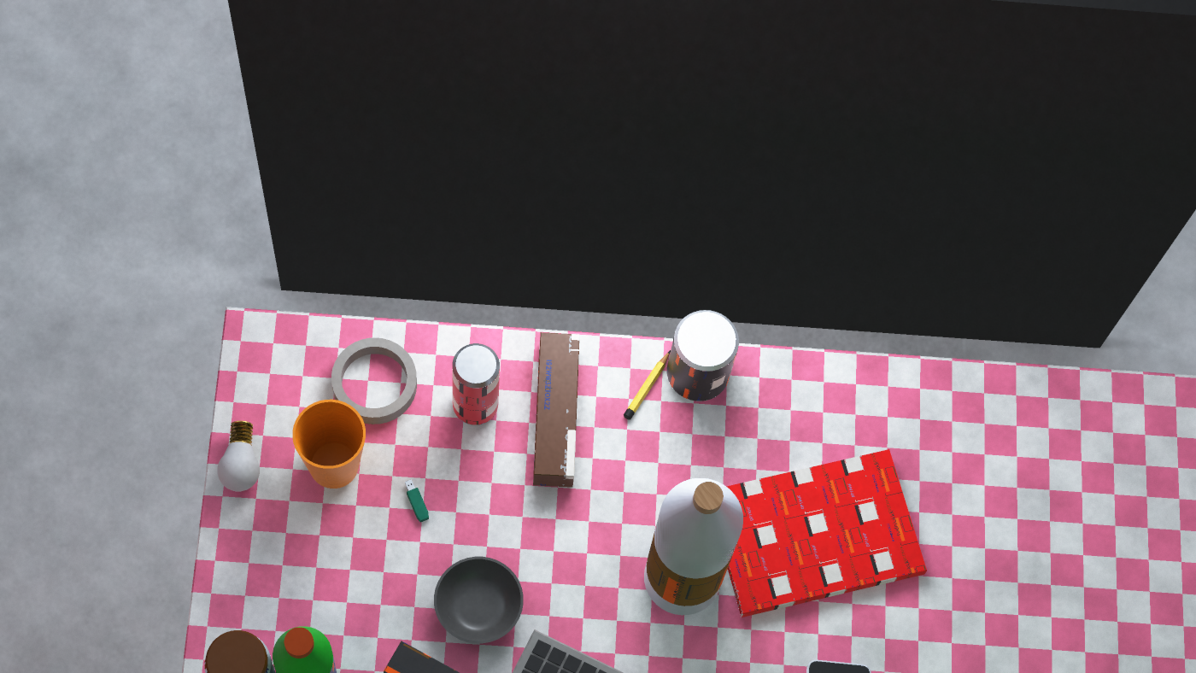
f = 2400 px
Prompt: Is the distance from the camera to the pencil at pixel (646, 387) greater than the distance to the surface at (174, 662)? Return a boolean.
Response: False

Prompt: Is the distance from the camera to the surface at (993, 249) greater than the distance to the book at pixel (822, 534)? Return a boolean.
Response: True

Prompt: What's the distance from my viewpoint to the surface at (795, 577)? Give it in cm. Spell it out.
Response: Two hundred seventy-two centimetres

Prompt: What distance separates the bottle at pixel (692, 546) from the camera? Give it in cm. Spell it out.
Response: Two hundred forty-nine centimetres

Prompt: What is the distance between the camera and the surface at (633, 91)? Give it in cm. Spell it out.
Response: Two hundred eighty-eight centimetres

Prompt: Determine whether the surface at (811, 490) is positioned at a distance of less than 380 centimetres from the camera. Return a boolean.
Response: True

